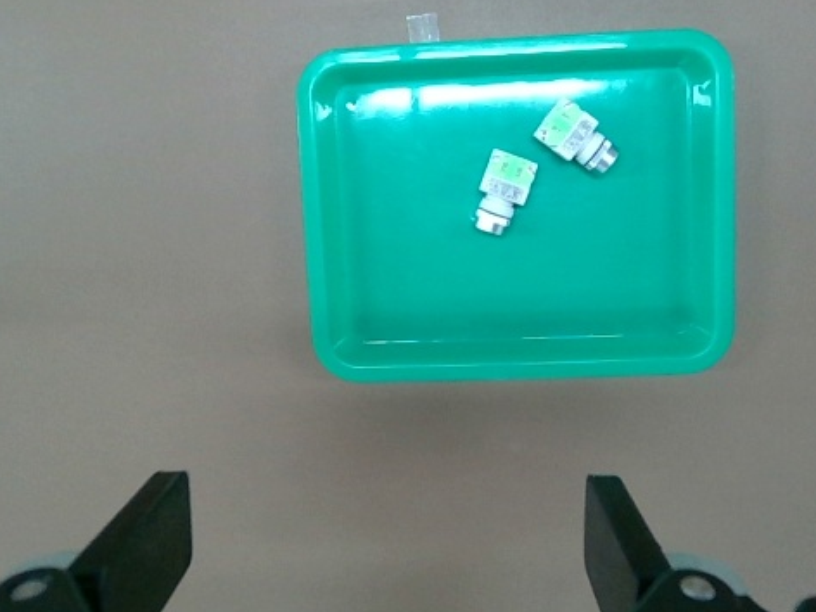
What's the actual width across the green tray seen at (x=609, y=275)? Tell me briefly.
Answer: I'd put it at 33.2 centimeters.
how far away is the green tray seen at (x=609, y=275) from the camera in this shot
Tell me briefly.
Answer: Estimated at 55.2 centimeters.
